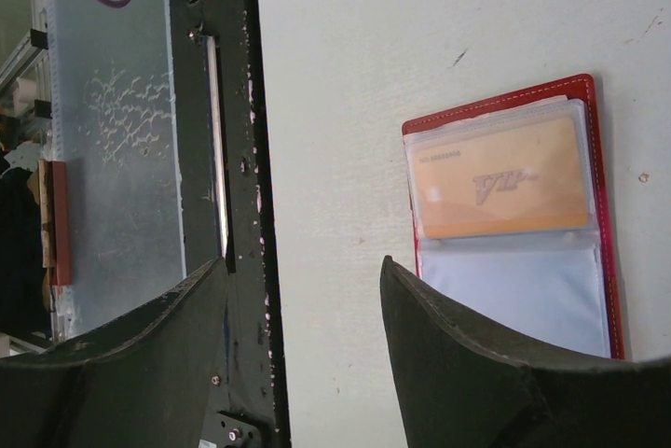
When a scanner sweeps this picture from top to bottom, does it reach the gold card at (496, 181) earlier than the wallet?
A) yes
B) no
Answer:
A) yes
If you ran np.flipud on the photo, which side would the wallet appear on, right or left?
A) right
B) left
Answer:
A) right
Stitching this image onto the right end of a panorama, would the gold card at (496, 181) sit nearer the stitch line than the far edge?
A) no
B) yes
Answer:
A) no
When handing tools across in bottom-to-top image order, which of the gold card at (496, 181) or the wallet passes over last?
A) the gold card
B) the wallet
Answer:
A) the gold card
